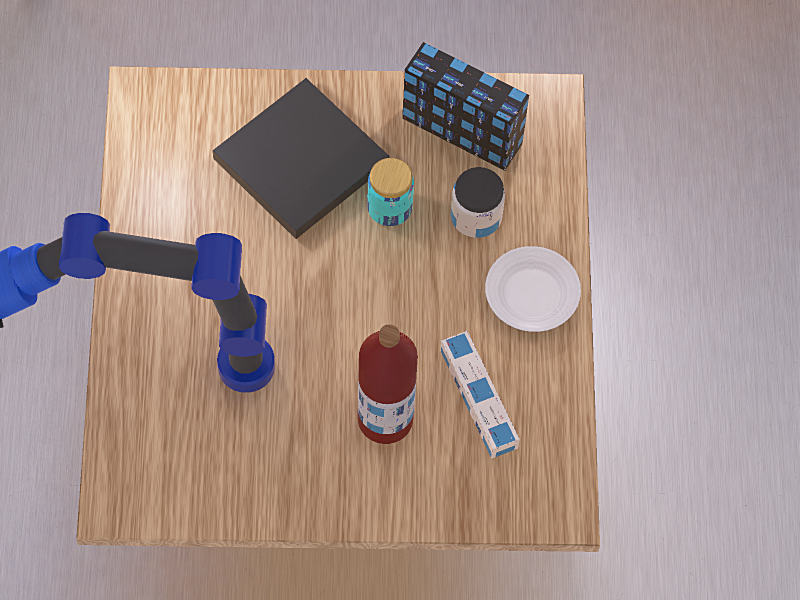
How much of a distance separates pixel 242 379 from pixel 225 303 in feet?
0.82

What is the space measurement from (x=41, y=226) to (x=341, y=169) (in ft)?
3.04

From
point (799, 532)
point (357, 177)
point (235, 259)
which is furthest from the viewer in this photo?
point (799, 532)

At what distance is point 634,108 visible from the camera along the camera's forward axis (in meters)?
4.72

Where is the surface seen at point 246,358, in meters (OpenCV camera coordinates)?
(-0.238, 0.091, 3.641)

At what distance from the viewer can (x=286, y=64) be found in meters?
4.74

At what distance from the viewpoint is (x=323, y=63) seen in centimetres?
474.7

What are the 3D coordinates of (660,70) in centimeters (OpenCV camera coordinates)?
(52.9, -46.6, 475.8)

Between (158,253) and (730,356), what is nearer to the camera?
(158,253)

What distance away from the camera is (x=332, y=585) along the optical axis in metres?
4.25

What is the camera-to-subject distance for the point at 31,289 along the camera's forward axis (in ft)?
11.48

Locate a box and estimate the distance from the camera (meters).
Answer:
(479,394), 3.681 meters

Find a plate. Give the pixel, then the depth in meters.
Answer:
[533, 289], 3.804 meters

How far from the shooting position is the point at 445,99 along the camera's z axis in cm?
381.4

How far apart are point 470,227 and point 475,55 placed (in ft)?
3.36

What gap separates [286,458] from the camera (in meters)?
3.67

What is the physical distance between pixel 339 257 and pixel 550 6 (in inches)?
47.26

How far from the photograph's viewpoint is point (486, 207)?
12.344ft
